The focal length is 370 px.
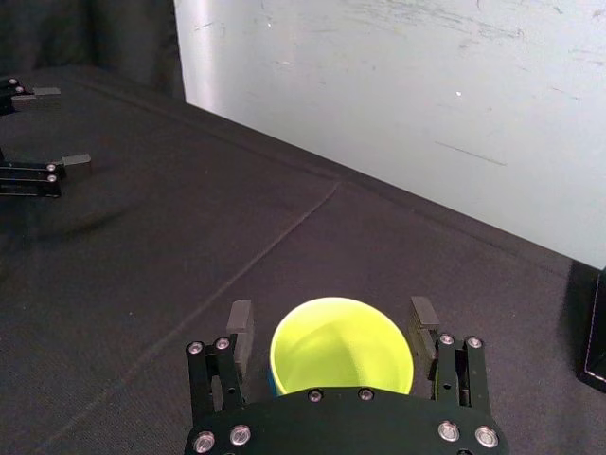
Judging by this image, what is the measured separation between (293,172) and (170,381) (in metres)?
0.28

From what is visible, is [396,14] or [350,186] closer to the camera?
[350,186]

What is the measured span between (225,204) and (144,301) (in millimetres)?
141

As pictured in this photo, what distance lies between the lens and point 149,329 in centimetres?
27.3

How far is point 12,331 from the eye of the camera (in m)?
0.26

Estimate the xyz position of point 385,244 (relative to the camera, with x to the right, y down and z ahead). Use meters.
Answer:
(0.078, 0.010, 0.368)

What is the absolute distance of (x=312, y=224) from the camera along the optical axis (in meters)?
0.38

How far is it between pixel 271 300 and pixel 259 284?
2.0 centimetres

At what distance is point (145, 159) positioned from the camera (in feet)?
1.48

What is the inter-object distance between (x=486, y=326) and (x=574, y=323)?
7.9 centimetres

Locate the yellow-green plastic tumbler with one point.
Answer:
(341, 354)

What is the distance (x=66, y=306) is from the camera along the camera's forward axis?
0.28 m

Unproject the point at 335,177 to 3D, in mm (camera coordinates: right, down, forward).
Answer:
(35, -67, 452)

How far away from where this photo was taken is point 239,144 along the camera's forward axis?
19.60 inches

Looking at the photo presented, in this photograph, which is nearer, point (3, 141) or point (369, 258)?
point (369, 258)

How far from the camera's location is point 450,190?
68.7 centimetres

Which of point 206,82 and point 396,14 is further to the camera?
point 206,82

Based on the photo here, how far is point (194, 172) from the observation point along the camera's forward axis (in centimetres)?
43.7
